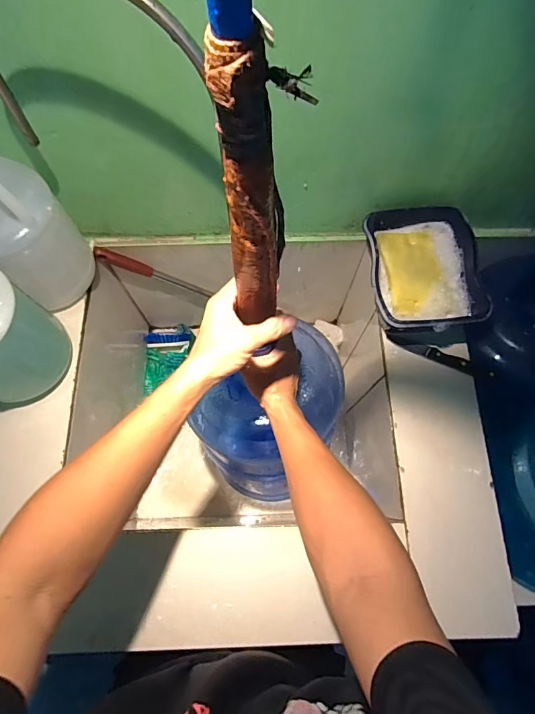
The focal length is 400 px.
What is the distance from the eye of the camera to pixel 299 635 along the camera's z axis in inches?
20.32

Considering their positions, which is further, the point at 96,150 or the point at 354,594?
the point at 96,150

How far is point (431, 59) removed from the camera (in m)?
0.446

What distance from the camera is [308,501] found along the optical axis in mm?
410

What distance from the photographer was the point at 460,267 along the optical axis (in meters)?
0.641

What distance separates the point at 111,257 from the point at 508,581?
0.809 m

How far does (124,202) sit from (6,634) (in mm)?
580

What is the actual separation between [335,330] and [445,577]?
580 millimetres

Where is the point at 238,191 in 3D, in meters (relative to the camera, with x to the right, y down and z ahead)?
(-0.019, -0.109, 0.264)

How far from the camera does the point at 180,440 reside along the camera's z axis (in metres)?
0.959

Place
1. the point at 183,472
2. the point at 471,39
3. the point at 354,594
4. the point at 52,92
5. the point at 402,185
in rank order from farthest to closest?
the point at 183,472, the point at 402,185, the point at 52,92, the point at 471,39, the point at 354,594

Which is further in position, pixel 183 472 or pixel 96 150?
pixel 183 472

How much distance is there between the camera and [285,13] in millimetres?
390

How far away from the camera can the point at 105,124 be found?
519 mm

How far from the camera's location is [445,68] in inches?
17.89

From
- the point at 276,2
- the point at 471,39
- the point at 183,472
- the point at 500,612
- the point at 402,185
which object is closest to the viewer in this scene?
the point at 276,2

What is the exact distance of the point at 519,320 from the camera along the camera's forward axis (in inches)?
26.25

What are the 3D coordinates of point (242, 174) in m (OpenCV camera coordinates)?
(-0.016, -0.116, 0.256)

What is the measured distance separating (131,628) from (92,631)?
4.9 centimetres

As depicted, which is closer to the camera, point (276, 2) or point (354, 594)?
point (354, 594)

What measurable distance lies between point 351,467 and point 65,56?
0.876 meters

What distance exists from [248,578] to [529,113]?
27.69 inches

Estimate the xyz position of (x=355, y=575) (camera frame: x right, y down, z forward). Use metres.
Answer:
(0.076, 0.190, 0.349)
